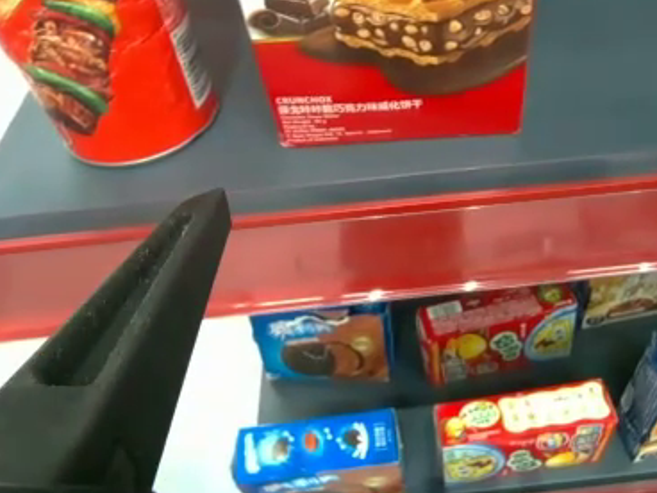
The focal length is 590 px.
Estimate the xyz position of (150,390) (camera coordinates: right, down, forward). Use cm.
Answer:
(-2.7, 2.2, 9.4)

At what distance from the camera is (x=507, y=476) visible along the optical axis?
48.9 centimetres

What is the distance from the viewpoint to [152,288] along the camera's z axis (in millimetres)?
100

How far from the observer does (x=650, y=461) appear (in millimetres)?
474

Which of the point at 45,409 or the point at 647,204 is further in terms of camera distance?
the point at 647,204

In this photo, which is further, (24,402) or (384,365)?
(384,365)

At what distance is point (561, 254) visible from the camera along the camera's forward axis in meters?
0.21

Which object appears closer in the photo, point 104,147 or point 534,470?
point 104,147

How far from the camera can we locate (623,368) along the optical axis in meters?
0.53

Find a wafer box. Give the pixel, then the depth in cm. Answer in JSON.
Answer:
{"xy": [393, 18], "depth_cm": 18.4}

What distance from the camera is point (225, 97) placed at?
25.8 cm

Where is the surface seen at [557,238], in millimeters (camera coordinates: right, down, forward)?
(86, -3, 208)

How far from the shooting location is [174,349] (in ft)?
0.34

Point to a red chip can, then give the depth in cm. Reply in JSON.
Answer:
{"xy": [88, 27], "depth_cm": 20.2}

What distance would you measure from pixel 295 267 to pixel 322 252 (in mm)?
12

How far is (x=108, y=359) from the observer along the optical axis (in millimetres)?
88

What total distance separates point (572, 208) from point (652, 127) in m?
0.05

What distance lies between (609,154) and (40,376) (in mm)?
191

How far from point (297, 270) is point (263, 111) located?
0.234ft
